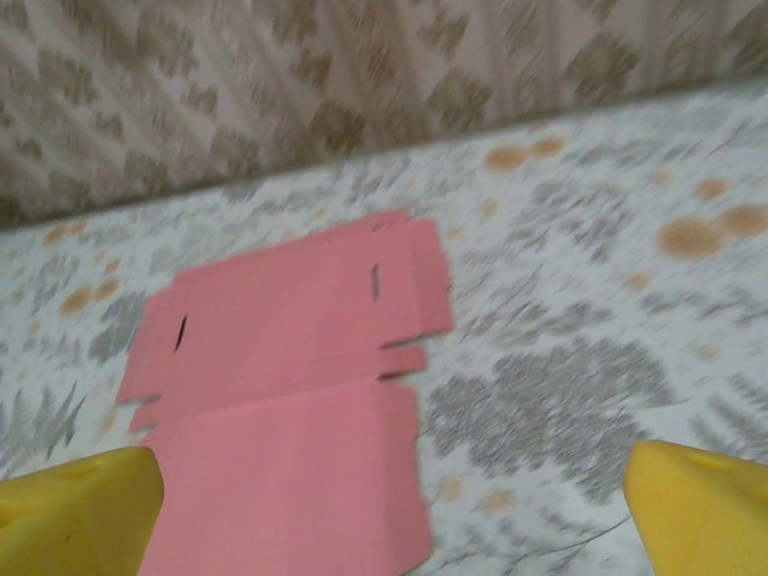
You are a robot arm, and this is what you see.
1. How far should the end effector advance along its axis to be level with the pink card at x=331, y=299?
30.2cm
2. Operator question: is the pink card at x=331, y=299 on the right of the gripper?
no
